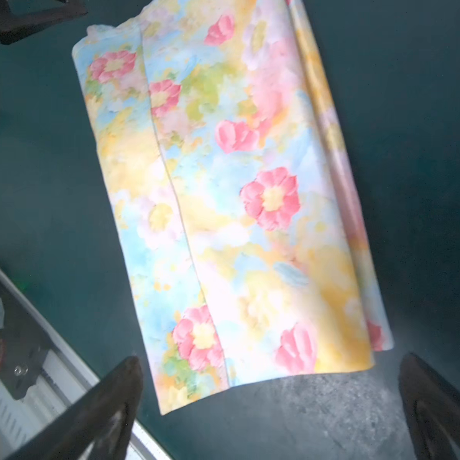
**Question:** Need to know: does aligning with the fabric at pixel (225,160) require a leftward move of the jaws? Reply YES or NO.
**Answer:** YES

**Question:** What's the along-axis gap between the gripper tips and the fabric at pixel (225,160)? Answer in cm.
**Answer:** 13.5cm

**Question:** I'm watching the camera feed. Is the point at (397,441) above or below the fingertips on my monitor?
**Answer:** below

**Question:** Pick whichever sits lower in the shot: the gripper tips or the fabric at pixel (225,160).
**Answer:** the gripper tips

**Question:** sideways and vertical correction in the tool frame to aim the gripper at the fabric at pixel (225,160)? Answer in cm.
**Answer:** left 3.0cm, up 4.0cm

